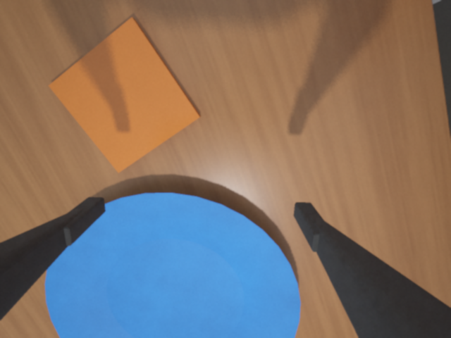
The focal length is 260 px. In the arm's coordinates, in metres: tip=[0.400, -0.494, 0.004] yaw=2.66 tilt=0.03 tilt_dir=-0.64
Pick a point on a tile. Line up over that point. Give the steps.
Tile: at (125, 96)
Spot straight below the gripper: (210, 172)
Gap right in the picture ≈ -0.064 m
Gap up in the picture ≈ 0.059 m
Picture right, in the arm's axes = (cos(yaw), sin(yaw)) = (cos(2.66), sin(2.66)) = (-0.886, 0.463)
Picture up, in the arm's axes = (-sin(yaw), cos(yaw)) = (-0.463, -0.886)
Move = gap right × picture right + gap up × picture up = -0.064 × (-0.886, 0.463) + 0.059 × (-0.463, -0.886) = (0.029, -0.082) m
Goal = tip + move = (0.400, -0.494) + (0.029, -0.082) = (0.429, -0.576) m
Length of the move = √(0.029² + (-0.082)²) = 0.087 m
Lined up already (within 0.02 m)? 0.087 ≥ 0.02, so no
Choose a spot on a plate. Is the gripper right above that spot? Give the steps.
Plate: at (173, 274)
Spot straight below the gripper: (210, 172)
Gap right in the picture ≈ -0.034 m
Gap up in the picture ≈ -0.098 m
Picture right, in the arm's axes = (cos(yaw), sin(yaw)) = (cos(2.66), sin(2.66)) = (-0.886, 0.463)
Picture up, in the arm's axes = (-sin(yaw), cos(yaw)) = (-0.463, -0.886)
Move = gap right × picture right + gap up × picture up = -0.034 × (-0.886, 0.463) + (-0.098) × (-0.463, -0.886) = (0.075, 0.071) m
Goal = tip + move = (0.400, -0.494) + (0.075, 0.071) = (0.475, -0.423) m
Length of the move = √(0.075² + 0.071²) = 0.103 m
Lined up (within 0.02 m)? 0.103 ≥ 0.02, so no
